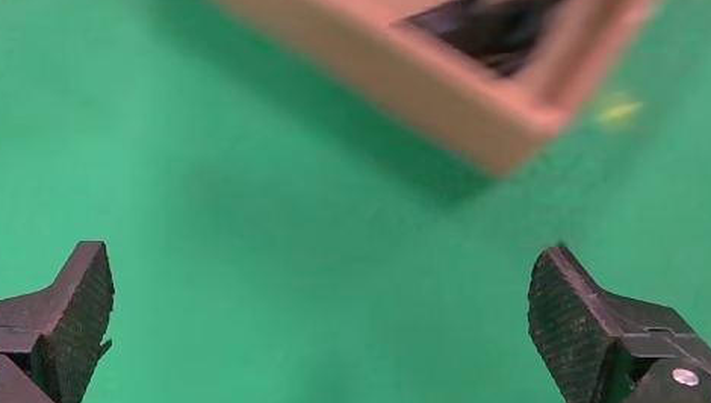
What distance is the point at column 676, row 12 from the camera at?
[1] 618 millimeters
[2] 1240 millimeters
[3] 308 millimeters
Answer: 3
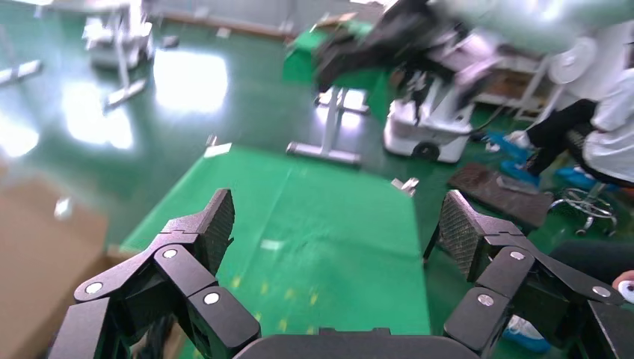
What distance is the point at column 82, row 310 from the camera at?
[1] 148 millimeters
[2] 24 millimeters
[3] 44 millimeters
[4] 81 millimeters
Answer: 4
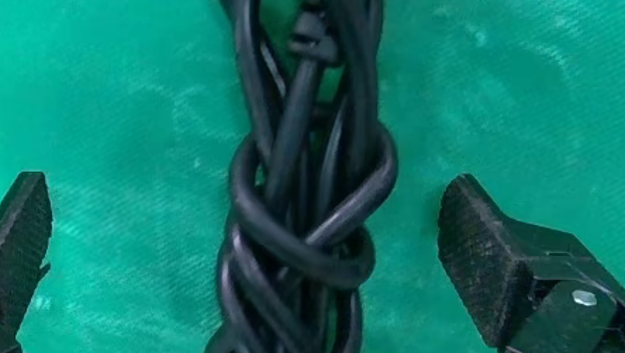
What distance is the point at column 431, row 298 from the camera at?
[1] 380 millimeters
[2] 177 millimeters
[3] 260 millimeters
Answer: 2
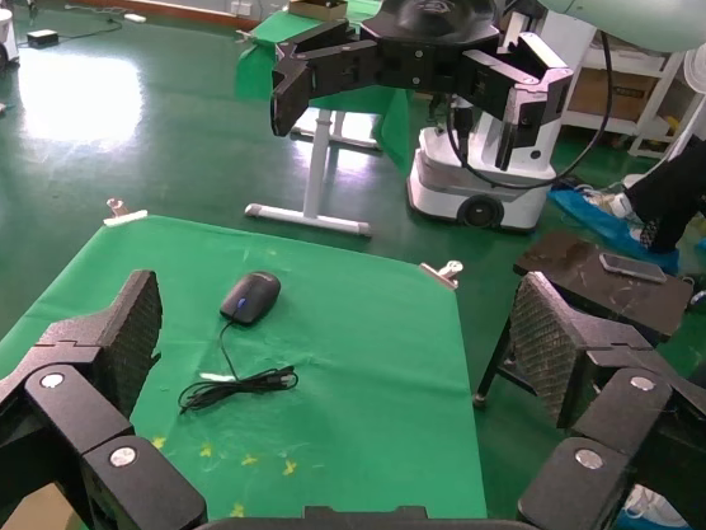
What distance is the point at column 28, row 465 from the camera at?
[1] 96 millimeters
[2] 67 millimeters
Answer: 1
